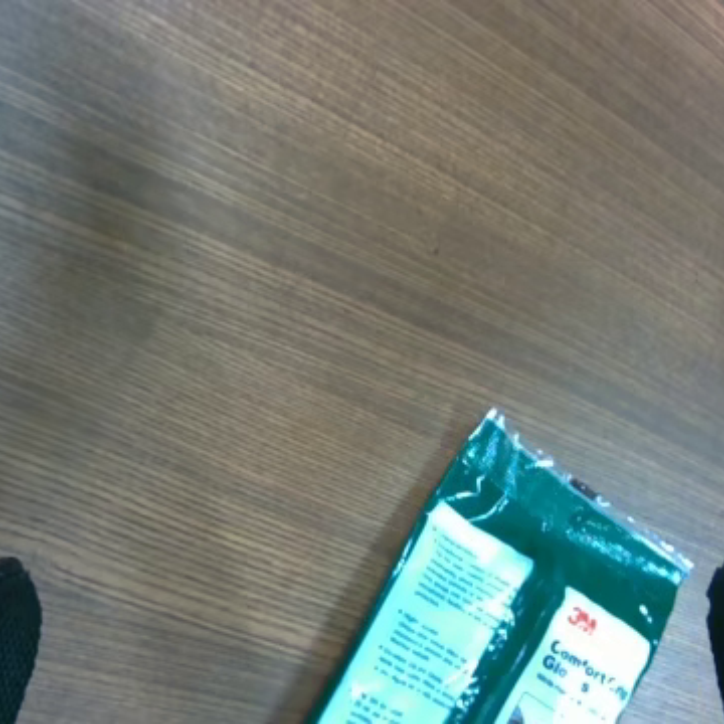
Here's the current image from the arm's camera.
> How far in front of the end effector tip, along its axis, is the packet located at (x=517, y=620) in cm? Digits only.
12.8
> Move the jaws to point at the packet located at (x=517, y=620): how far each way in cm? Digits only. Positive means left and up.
(-5.9, -14.4)
